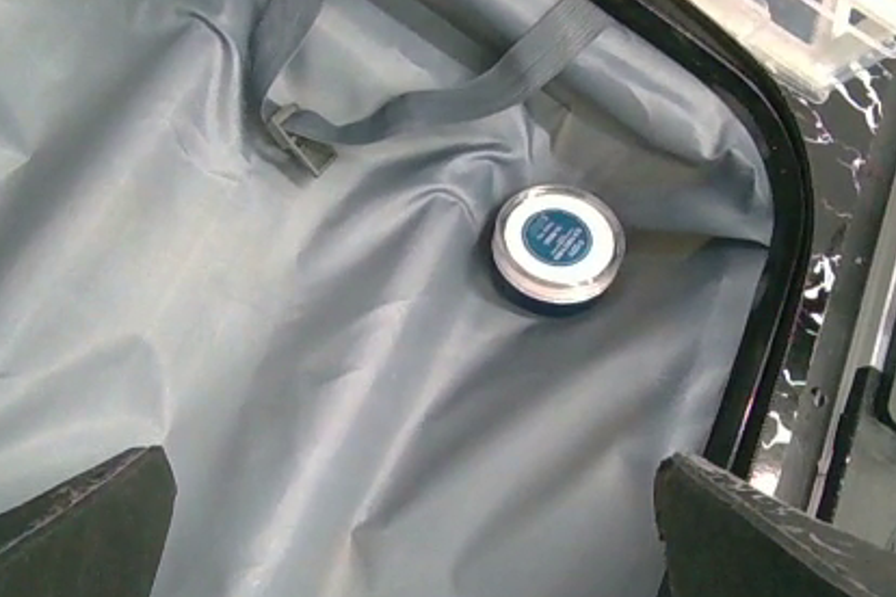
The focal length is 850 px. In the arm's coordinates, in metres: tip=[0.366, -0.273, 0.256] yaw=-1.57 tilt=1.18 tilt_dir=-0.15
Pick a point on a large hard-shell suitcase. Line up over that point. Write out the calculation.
Large hard-shell suitcase: at (57, 221)
Going straight down, the gripper lands at: (222, 543)
Offset right in the image ≈ -0.079 m
Offset up in the image ≈ 0.128 m
Image right, in the arm's axes = (cos(yaw), sin(yaw)) = (cos(-1.57), sin(-1.57)) = (0.001, -1.000)
Image up, in the arm's axes = (-sin(yaw), cos(yaw)) = (1.000, 0.001)
Move = offset right × image right + offset up × image up = -0.079 × (0.001, -1.000) + 0.128 × (1.000, 0.001) = (0.128, 0.079) m
New position = tip + move = (0.366, -0.273) + (0.128, 0.079) = (0.494, -0.194) m
Distance to move = √(0.128² + 0.079²) = 0.150 m
Lined up before moving (within 0.02 m)? 0.150 ≥ 0.02, so no
